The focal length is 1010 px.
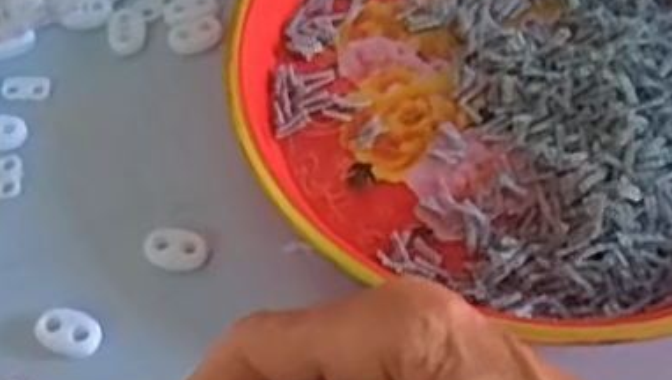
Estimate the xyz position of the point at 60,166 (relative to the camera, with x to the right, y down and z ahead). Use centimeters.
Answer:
(-10.2, -0.9, 37.0)

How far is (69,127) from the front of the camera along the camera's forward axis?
1.244 feet

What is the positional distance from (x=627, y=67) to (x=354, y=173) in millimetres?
109

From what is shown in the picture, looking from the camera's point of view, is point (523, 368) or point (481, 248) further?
point (481, 248)

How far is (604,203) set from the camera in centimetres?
34.9

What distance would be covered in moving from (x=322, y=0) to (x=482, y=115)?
0.269ft

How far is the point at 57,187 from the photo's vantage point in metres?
0.364

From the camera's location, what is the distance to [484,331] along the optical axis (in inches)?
9.79

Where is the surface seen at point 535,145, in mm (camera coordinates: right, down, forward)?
(72, -16, 373)

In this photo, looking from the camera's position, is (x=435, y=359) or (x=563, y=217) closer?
(x=435, y=359)

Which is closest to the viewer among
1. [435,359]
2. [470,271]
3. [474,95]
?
[435,359]

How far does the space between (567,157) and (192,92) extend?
5.60 inches

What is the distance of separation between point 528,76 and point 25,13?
201 mm

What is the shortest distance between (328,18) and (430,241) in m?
0.108

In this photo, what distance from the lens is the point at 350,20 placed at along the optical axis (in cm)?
40.7

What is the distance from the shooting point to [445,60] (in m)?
0.396

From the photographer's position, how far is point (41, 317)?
332 mm

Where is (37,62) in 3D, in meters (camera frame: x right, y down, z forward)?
(-0.118, -0.050, 0.394)

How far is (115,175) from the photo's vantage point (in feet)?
1.212

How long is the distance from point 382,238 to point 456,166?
42 millimetres

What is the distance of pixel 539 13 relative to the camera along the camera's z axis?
407 millimetres

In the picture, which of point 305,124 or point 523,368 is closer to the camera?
point 523,368

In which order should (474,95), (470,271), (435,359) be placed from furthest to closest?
1. (474,95)
2. (470,271)
3. (435,359)
